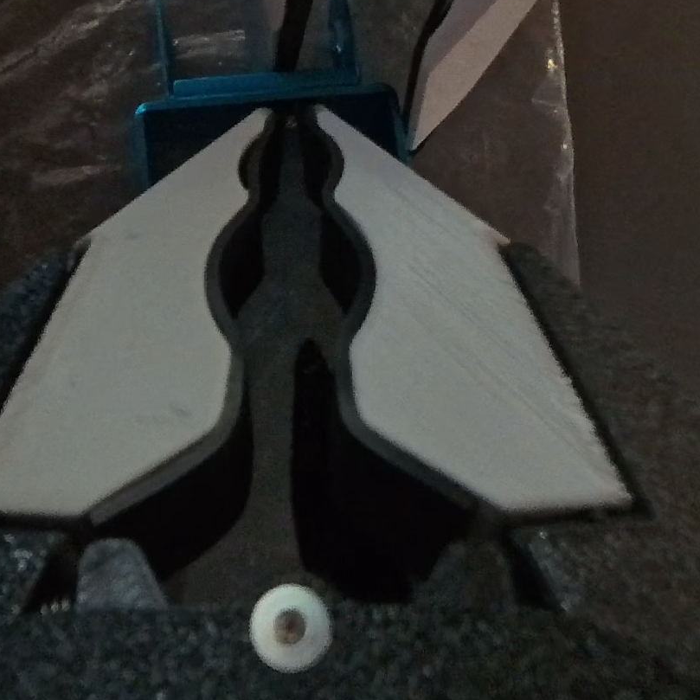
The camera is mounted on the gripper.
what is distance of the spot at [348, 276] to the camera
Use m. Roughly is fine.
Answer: 0.10 m
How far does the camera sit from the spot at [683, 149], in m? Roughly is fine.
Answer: 0.18 m
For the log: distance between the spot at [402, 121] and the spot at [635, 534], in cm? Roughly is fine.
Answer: 10 cm
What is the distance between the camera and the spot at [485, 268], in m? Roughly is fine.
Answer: 0.09 m
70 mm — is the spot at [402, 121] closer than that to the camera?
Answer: Nope
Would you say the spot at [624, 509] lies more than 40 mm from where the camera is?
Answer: Yep
